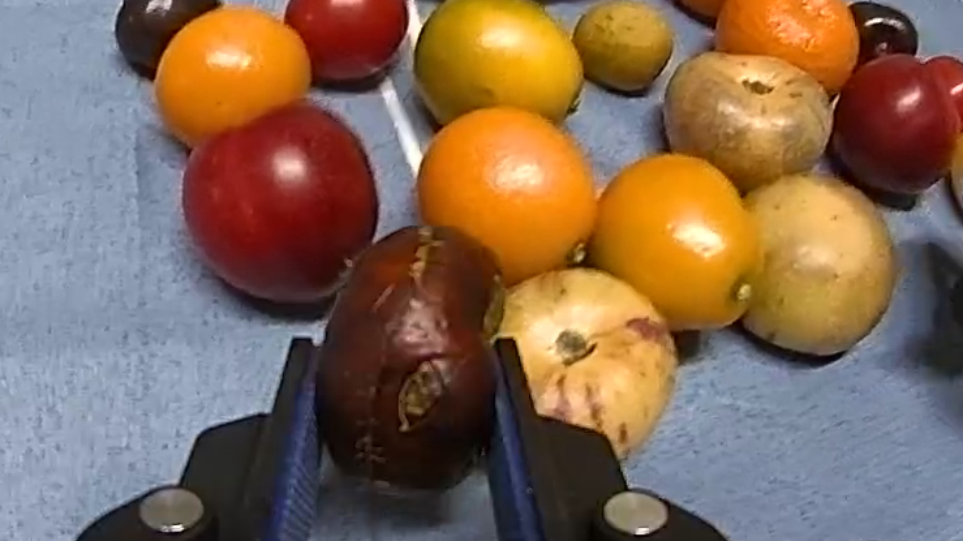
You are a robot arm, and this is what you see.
Prompt: Towing the dark purple-brown fruit located at column 409, row 360 and the orange citrus away from the lens together, is the orange citrus the trailing one?
Response: no

Prompt: Picture this frame reflected across its horizontal center line. On which side of the pale yellowish fruit located at column 589, row 353, right or left, does the dark purple-brown fruit located at column 409, row 360 land?
Response: left

Prompt: If this photo were mirrored left-to-right, would the pale yellowish fruit located at column 589, row 353 then appear to the right of the dark purple-brown fruit located at column 409, row 360?
Response: no

